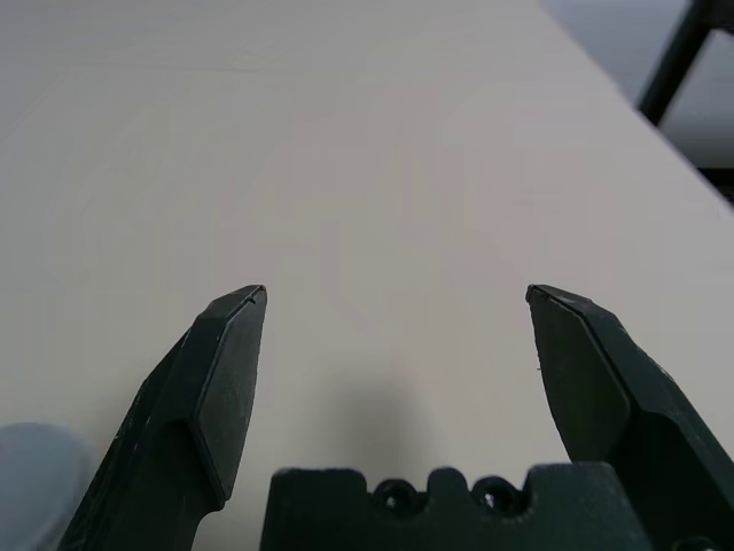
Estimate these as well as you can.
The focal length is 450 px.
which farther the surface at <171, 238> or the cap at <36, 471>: the surface at <171, 238>
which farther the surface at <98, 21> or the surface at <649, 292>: the surface at <98, 21>
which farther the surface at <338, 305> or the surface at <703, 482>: the surface at <338, 305>
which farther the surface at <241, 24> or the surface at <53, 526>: the surface at <241, 24>
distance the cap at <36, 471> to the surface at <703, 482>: 0.180 metres
